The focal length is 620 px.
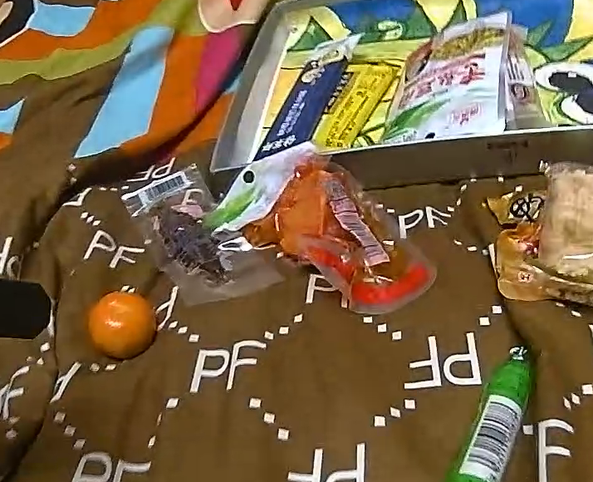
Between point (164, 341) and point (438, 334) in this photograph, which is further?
point (164, 341)

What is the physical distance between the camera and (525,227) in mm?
292

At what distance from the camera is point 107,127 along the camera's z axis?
0.46 meters

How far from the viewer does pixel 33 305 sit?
19.1 cm

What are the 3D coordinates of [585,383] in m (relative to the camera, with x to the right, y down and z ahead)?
(0.109, 0.049, 0.211)

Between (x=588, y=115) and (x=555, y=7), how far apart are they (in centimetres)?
16.4

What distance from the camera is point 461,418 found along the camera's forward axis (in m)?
0.22

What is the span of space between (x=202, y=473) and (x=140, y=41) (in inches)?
16.26

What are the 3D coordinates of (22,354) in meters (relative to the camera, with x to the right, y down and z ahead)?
(-0.140, 0.052, 0.291)

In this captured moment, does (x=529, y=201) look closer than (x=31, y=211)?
Yes

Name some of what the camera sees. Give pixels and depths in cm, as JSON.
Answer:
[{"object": "metal tray", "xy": [492, 152], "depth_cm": 33.9}, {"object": "small orange", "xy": [120, 325], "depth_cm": 28.4}]

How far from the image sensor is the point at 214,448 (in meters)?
0.22

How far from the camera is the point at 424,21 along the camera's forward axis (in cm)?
51.4

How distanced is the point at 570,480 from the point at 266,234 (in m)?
0.21

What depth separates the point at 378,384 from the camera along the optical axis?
24.7cm

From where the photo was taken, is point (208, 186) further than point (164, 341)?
Yes

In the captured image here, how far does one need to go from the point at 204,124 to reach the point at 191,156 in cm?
4.6

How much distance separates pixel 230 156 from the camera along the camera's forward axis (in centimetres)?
41.2
